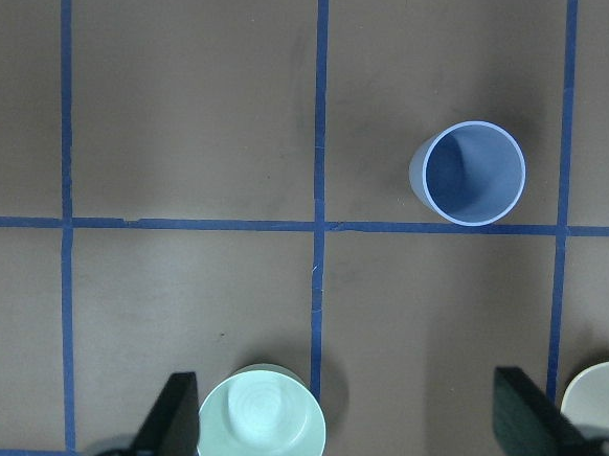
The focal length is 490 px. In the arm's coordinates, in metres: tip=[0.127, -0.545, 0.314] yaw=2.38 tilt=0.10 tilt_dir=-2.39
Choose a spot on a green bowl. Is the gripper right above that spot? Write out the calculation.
Green bowl: pixel (263, 414)
Spot straight below the gripper: (318, 261)
Offset right in the picture ≈ -0.059 m
Offset up in the picture ≈ -0.154 m
Picture right, in the arm's axes = (cos(yaw), sin(yaw)) = (cos(2.38), sin(2.38)) = (-0.724, 0.690)
Picture up, in the arm's axes = (-sin(yaw), cos(yaw)) = (-0.690, -0.724)
Move = offset right * picture right + offset up * picture up = -0.059 * (-0.724, 0.690) + (-0.154) * (-0.690, -0.724) = (0.149, 0.071) m
New position = tip + move = (0.127, -0.545) + (0.149, 0.071) = (0.276, -0.474) m
Distance to move = sqrt(0.149^2 + 0.071^2) = 0.165 m
Lined up (within 0.02 m)? 0.165 >= 0.02, so no
